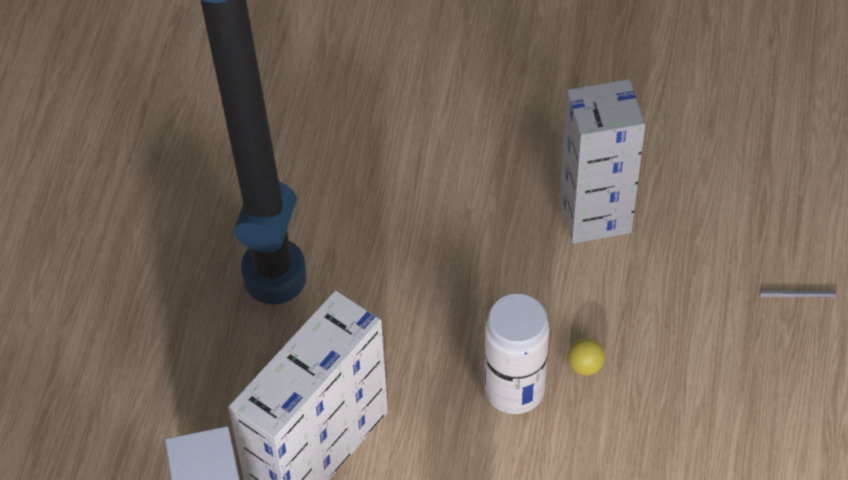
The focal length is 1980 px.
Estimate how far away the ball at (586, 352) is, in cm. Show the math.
Real span ≈ 3.8 cm
Edges: (586, 338), (586, 374)
Apparent span = 374 - 338 = 36 px
Distance from the camera = focal length × real span / apparent span = 1980 × 3.8 / 36 = 209.0 cm
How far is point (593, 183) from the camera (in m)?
2.125
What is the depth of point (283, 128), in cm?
231.3
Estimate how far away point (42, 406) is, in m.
2.117
